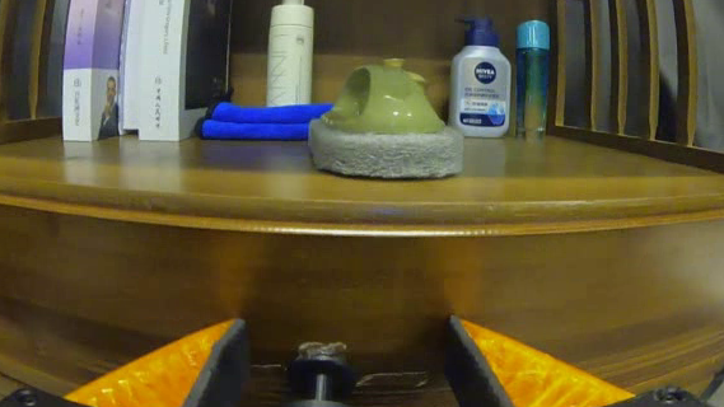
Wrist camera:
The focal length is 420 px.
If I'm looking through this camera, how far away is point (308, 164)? 0.219m
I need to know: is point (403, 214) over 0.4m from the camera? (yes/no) no
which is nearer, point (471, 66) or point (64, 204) point (64, 204)
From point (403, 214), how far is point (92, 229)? 0.118m
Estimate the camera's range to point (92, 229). 0.135m
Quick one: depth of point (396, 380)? 0.157m
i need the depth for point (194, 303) 0.145m
